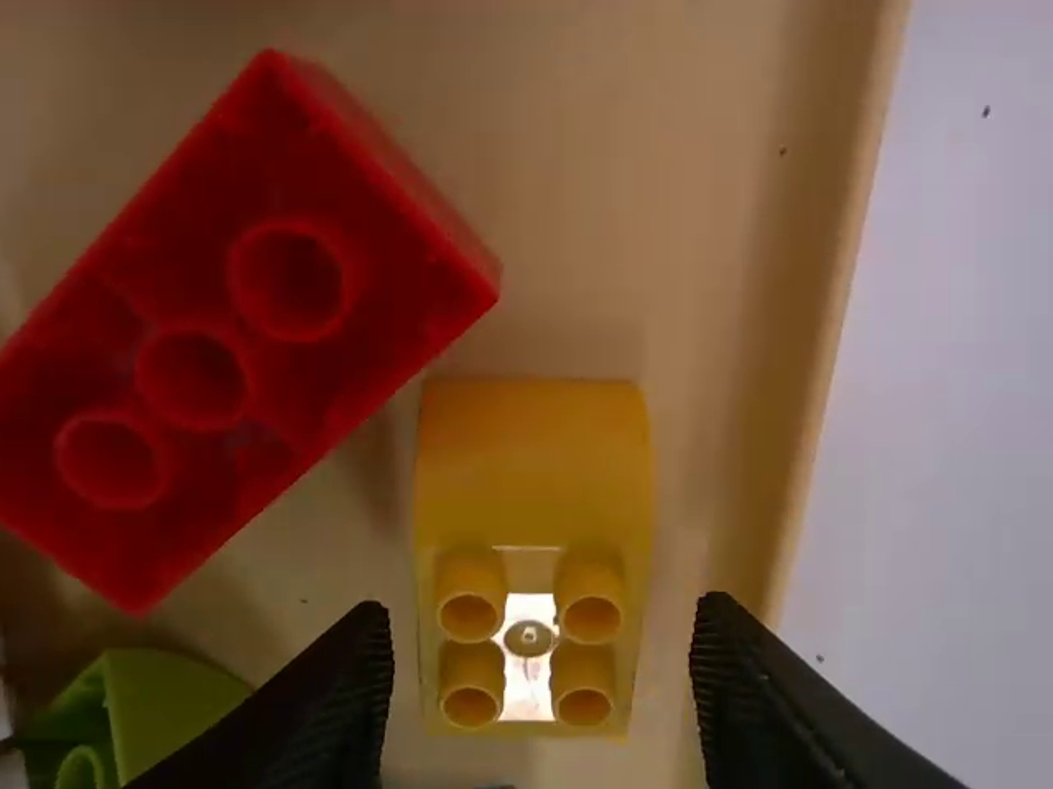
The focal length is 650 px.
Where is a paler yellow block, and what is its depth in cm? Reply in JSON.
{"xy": [532, 484], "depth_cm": 8.1}
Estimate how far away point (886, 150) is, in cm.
8.8
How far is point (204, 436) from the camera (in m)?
0.079
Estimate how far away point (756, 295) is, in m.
0.094
